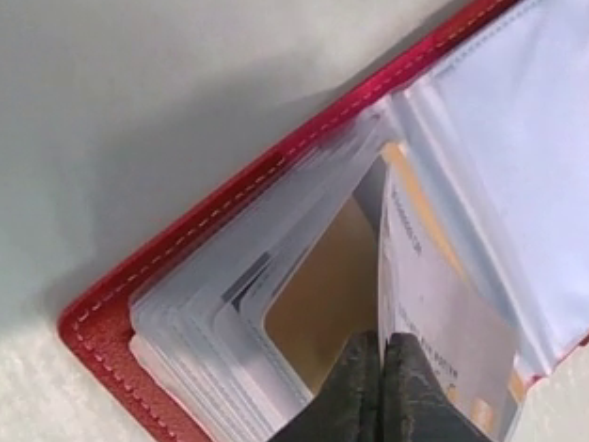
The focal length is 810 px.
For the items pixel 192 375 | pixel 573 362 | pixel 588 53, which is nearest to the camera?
pixel 192 375

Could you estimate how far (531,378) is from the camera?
0.710 ft

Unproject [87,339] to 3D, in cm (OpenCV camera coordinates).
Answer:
(-4.1, 2.4, 16.7)

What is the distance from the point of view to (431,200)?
186 mm

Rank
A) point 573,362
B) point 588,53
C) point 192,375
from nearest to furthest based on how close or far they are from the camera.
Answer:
point 192,375, point 588,53, point 573,362

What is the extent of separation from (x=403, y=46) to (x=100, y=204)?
7.4 cm

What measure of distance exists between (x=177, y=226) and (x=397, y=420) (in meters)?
0.083

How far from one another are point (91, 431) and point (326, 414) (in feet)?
0.298

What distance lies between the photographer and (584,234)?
21.1 centimetres

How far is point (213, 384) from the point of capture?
0.159m

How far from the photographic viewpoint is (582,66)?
0.195m

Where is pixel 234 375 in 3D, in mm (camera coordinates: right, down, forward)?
(-11, 29, 153)

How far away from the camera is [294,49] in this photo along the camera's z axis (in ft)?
0.562

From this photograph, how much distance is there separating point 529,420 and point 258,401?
0.361ft

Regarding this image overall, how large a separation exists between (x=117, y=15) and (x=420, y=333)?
0.280 feet

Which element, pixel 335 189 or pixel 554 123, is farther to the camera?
pixel 554 123

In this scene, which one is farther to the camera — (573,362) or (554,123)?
(573,362)

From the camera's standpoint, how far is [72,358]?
170mm

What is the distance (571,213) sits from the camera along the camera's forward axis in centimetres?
20.8

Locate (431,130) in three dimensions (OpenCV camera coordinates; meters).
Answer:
(0.032, -0.021, 0.184)

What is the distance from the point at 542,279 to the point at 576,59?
58mm

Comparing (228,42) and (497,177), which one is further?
(497,177)

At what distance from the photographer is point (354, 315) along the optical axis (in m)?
0.154
